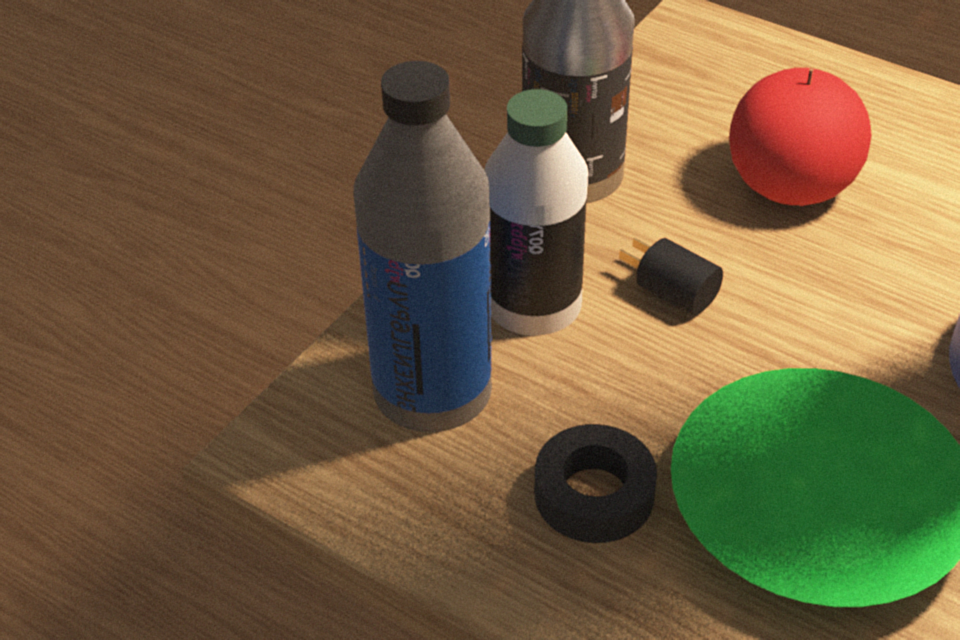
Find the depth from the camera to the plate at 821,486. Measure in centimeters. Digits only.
73.3
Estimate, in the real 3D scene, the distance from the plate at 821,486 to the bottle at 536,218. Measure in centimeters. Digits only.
19.5
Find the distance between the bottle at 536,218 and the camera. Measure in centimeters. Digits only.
75.4
